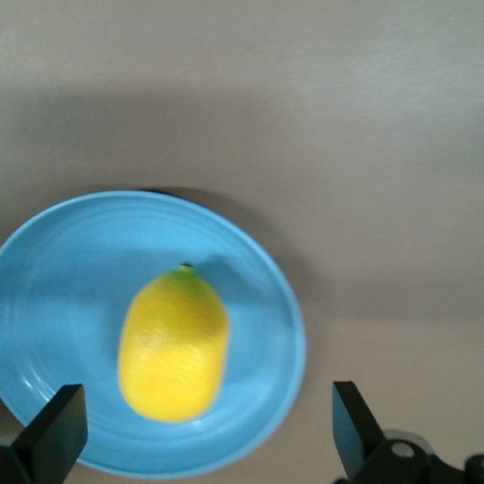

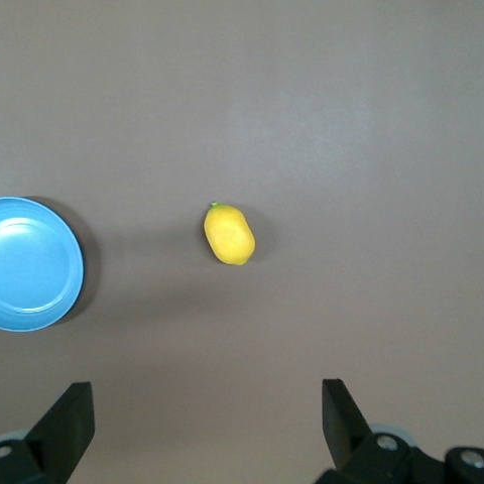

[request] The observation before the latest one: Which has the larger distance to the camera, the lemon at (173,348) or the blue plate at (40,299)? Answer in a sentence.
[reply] The blue plate is more distant.
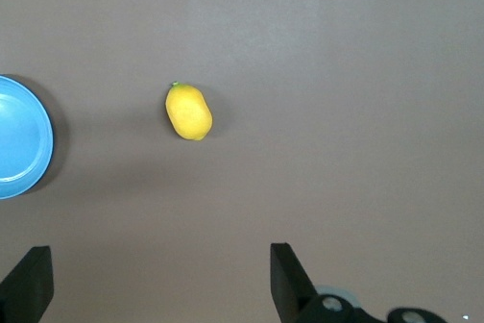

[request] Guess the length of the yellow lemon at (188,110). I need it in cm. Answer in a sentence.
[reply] I'd say 9.4 cm.
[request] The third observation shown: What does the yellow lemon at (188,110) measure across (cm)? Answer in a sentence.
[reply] That'd be about 6.1 cm.
